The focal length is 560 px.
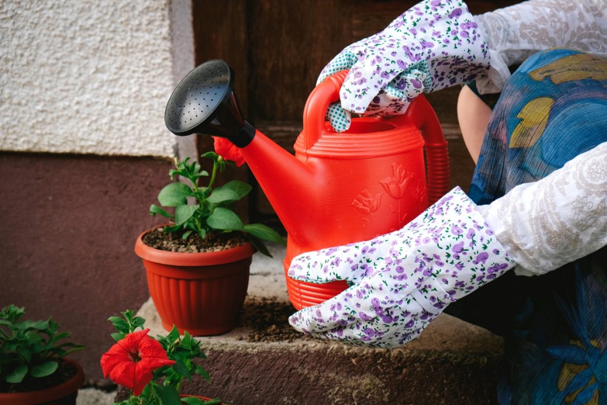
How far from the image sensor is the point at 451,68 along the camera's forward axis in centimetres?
92

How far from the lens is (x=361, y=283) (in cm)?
75

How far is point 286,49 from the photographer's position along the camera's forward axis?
1.55m

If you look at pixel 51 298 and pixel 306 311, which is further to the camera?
pixel 51 298

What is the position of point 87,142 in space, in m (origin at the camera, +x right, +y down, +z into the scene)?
(-0.54, -0.15, 1.40)

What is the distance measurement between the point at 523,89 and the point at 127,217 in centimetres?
102

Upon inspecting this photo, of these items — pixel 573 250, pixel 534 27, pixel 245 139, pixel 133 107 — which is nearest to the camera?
pixel 573 250

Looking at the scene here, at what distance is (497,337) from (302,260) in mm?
551

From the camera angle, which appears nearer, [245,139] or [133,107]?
[245,139]

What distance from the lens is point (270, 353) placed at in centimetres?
111

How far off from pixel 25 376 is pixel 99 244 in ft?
1.24

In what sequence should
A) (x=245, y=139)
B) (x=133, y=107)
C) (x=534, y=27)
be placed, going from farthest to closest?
(x=133, y=107)
(x=534, y=27)
(x=245, y=139)

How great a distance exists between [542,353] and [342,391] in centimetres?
42

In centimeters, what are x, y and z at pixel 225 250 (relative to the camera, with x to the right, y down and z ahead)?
(-15, 10, 111)

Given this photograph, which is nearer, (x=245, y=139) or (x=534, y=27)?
(x=245, y=139)

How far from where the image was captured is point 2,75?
4.52 ft

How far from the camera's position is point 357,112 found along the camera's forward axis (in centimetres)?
82

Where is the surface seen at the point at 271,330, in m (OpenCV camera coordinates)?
(-0.07, 0.27, 1.17)

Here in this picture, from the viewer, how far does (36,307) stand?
1.52 meters

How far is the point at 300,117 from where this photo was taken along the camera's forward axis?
5.22 ft

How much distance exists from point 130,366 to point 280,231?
2.88 ft

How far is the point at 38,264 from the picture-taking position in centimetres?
150

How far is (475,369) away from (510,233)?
492 mm
